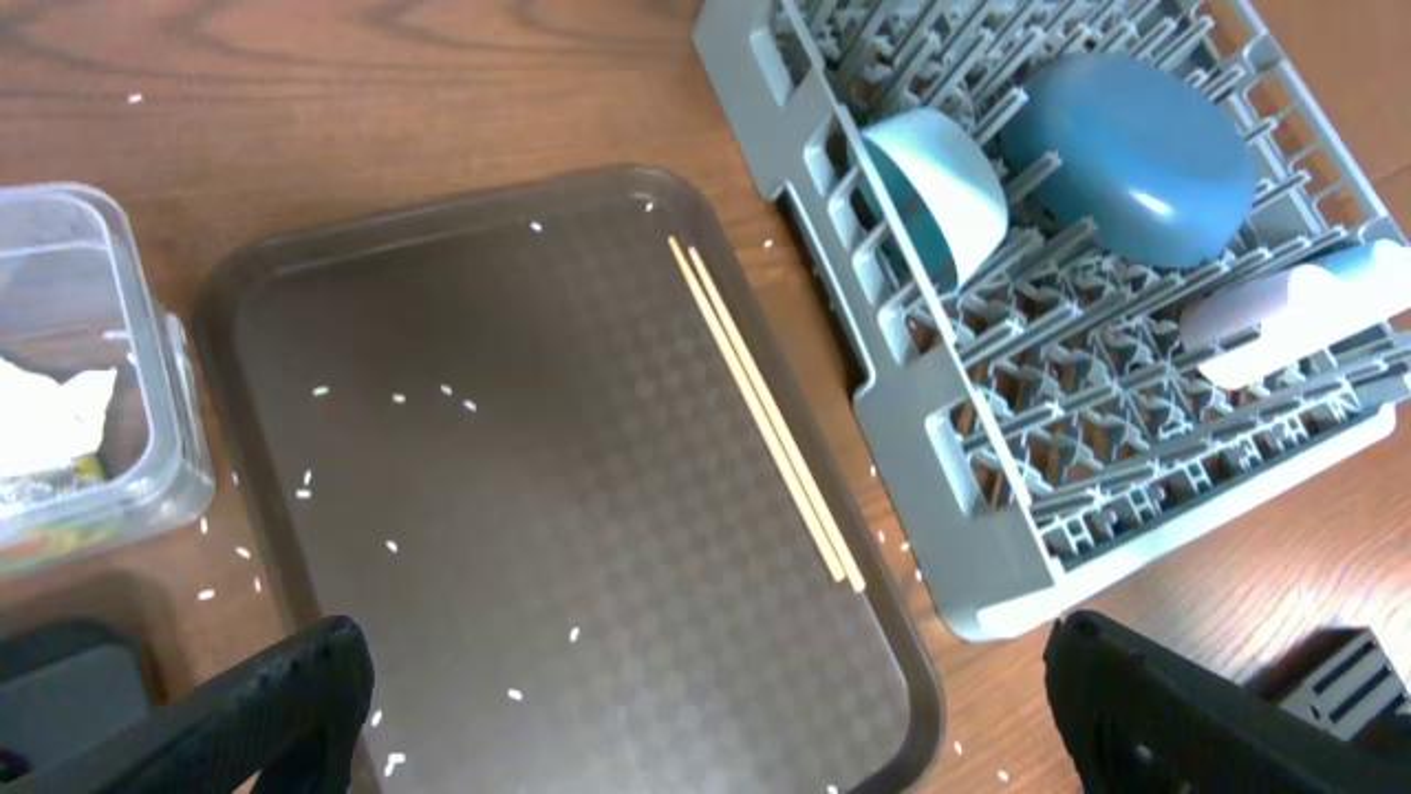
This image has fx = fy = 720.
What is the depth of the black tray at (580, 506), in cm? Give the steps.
True size ≈ 30.2 cm
Opposite edges: (288, 614), (821, 437)
Size in the image = √((821 − 288)² + (614 − 437)²) = 562 px
Depth = focal length × true size / size in the image = 720 × 30.2 / 562 = 38.7 cm
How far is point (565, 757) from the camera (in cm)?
35.1
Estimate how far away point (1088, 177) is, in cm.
48.6
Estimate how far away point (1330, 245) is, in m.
0.610
